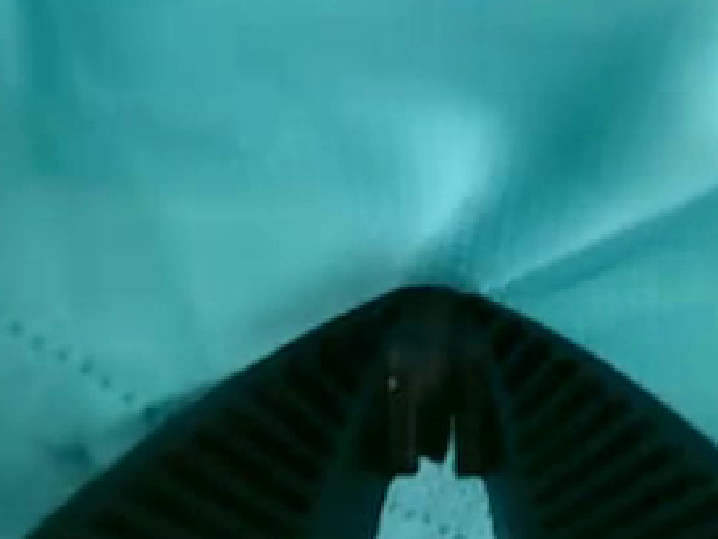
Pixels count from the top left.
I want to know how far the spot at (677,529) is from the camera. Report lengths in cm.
9.3 centimetres.
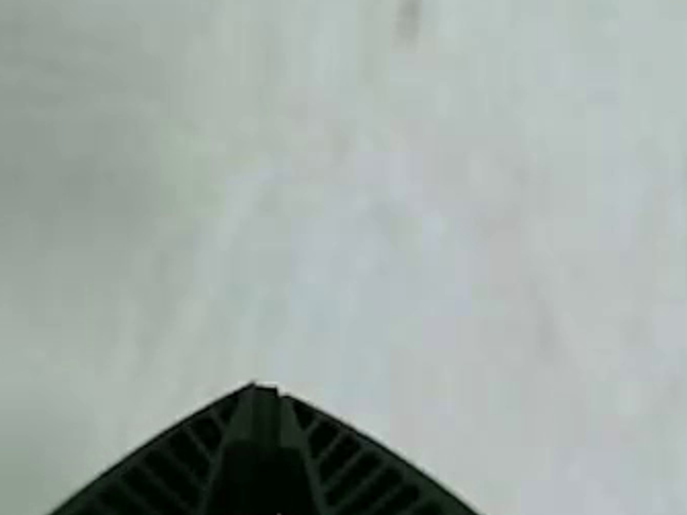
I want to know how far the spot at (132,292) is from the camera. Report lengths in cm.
18.3 centimetres.
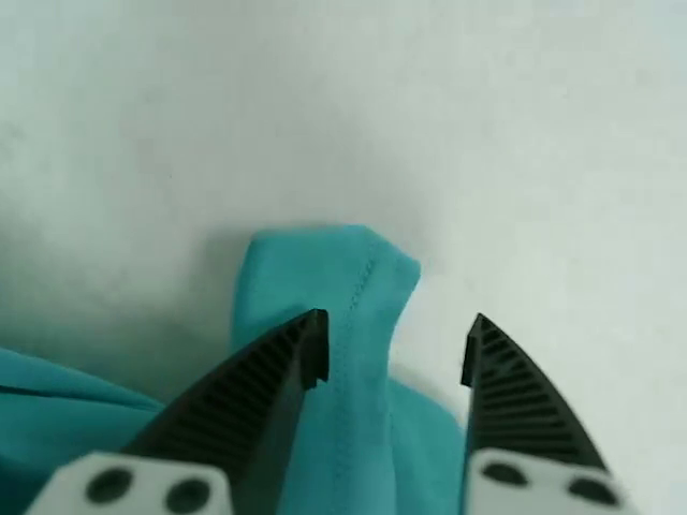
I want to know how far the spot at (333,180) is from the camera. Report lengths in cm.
15.1 centimetres.
